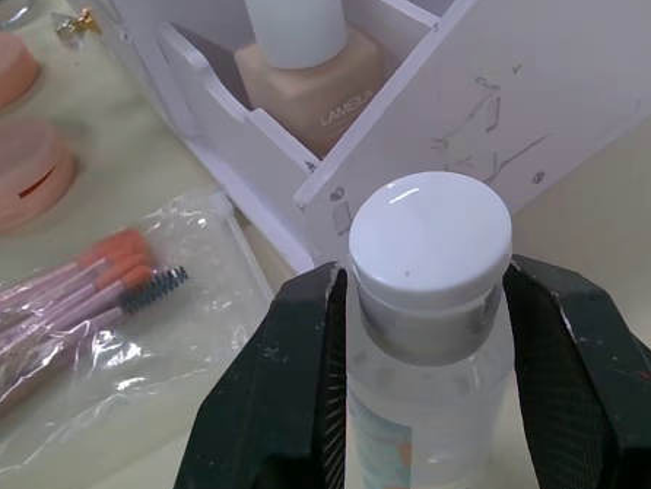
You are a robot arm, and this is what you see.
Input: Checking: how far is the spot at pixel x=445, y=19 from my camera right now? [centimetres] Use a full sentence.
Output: From where the picture was taken, the spot at pixel x=445, y=19 is about 12.6 centimetres away.
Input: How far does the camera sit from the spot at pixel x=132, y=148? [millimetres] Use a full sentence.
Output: From where the picture was taken, the spot at pixel x=132, y=148 is about 263 millimetres away.
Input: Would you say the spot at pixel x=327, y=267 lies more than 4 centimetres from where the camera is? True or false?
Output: True
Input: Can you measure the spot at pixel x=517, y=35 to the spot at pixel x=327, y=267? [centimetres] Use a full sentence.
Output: The 3D distance between the spot at pixel x=517, y=35 and the spot at pixel x=327, y=267 comes to 8.7 centimetres.
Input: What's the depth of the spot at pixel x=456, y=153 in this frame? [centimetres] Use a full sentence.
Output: The distance from the camera to the spot at pixel x=456, y=153 is 15.6 centimetres.
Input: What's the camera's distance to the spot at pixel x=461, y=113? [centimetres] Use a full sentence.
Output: In camera coordinates, the spot at pixel x=461, y=113 has a depth of 14.6 centimetres.
